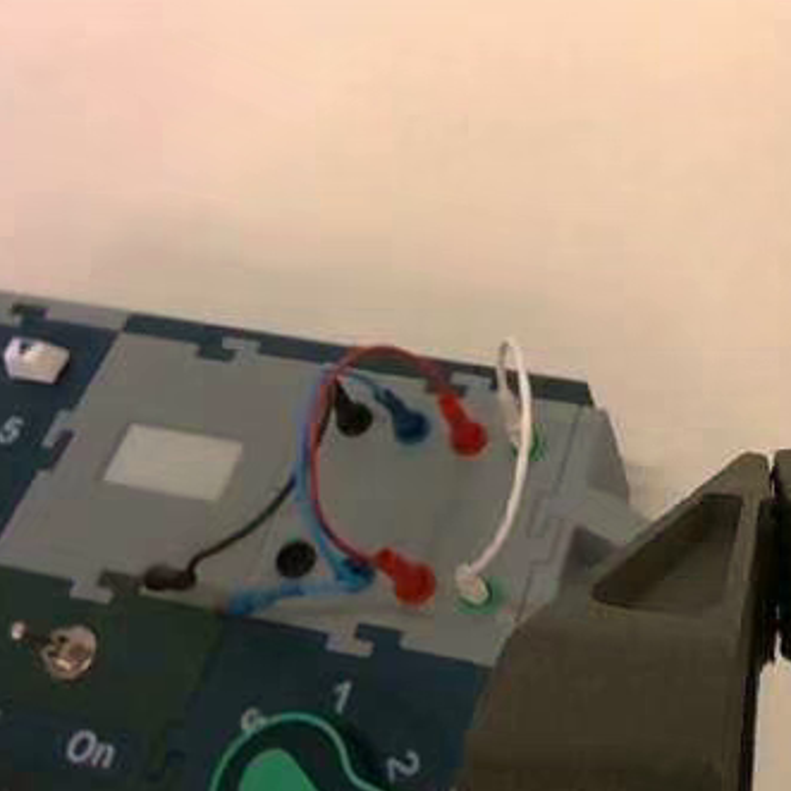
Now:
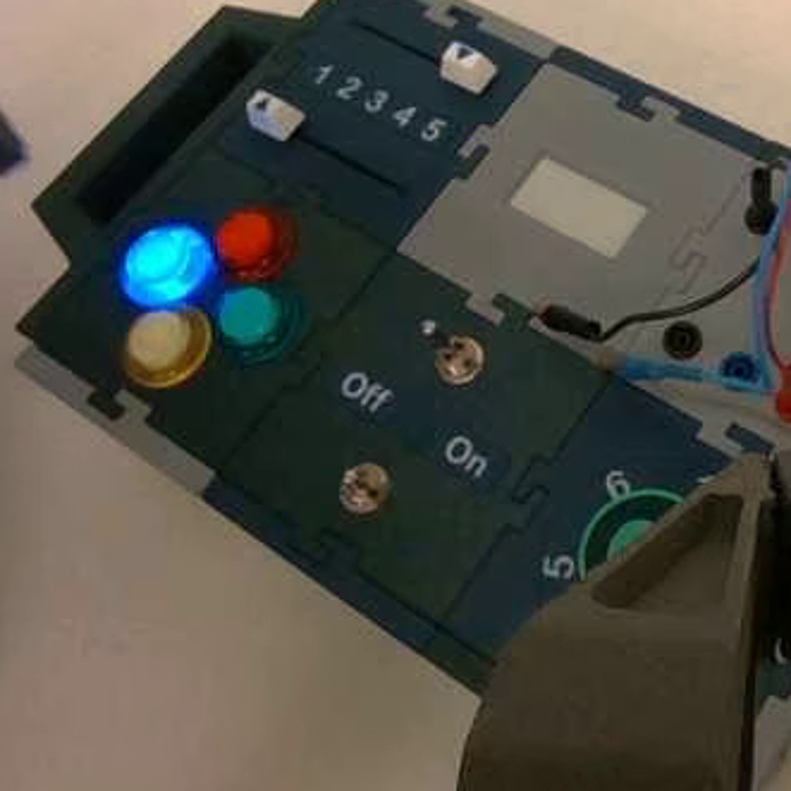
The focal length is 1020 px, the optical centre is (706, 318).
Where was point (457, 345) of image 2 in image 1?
[61, 638]
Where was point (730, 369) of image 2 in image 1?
[345, 572]
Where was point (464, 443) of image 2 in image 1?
[87, 737]
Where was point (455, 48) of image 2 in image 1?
[16, 346]
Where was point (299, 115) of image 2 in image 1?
out of view
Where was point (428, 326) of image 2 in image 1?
[18, 630]
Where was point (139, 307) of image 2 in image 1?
out of view
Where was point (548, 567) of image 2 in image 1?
out of view
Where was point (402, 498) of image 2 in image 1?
out of view
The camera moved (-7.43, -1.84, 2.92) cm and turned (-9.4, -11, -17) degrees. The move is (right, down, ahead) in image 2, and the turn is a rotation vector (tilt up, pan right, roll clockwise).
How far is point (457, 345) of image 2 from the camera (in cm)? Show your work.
Same point in image 1: (61, 638)
Lens distortion: too large to triangulate
Estimated depth: about 35.5 cm
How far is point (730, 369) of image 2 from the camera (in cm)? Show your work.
Same point in image 1: (345, 572)
Lens distortion: small
With the camera's turn undone = (345, 572) rotated by (9.4, 11, 17) degrees = (526, 313)
Shift in x = 526 - 730 = -204 px
Pixels from centre = 526 - 706 = -180 px
Depth = (focal length * move right - pixels from centre * move ahead) / shift = (1020 * (-7.43) - (-180) * 2.92) / (-204) = (-7578.6 - (-525.6)) / (-204) = -7053 / (-204) = 34.6 cm
